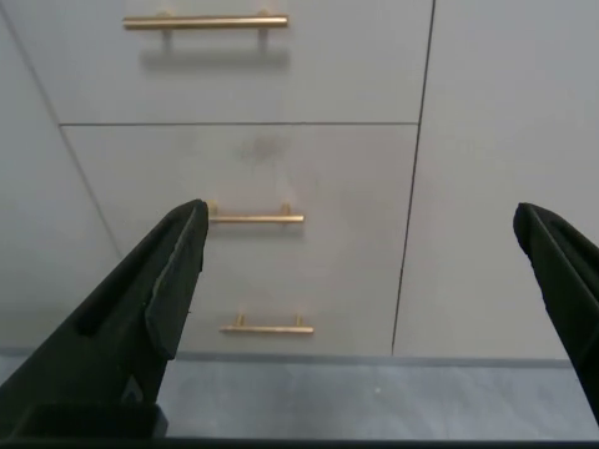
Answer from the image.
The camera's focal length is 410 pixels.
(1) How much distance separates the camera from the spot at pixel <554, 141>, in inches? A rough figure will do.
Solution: 19 inches
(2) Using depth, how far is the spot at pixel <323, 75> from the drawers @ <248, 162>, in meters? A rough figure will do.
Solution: 0.15 meters
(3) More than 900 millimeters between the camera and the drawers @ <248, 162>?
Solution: no
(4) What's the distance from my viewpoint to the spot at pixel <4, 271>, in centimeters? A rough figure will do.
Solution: 71 centimeters
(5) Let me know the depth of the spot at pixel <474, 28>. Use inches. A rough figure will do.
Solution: 16 inches
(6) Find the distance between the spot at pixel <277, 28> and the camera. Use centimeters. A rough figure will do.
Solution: 39 centimeters
